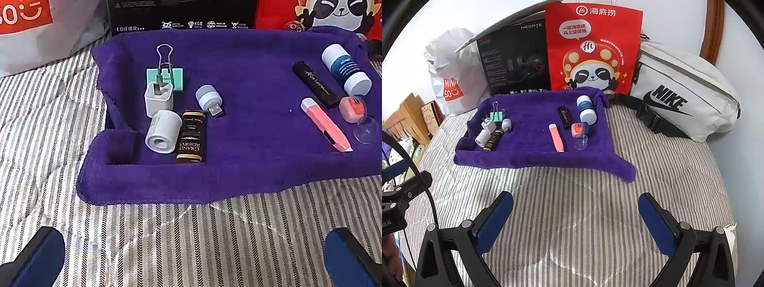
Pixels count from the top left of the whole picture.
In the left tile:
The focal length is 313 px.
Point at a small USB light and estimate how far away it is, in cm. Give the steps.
Position in the image: (210, 100)
Endpoints: (201, 86), (218, 115)
Size in pixels = √((218 − 201)² + (115 − 86)²) = 34 px
True size ≈ 3.5 cm
Depth = focal length × true size / size in pixels = 313 × 3.5 / 34 = 32.2 cm
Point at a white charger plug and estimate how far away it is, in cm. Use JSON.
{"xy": [159, 99], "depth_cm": 30.8}
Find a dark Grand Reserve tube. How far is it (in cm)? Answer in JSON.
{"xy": [191, 138], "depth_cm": 29.8}
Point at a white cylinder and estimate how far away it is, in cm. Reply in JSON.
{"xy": [163, 132], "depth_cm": 28.5}
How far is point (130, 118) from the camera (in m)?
0.316
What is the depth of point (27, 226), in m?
0.248
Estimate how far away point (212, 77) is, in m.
0.373
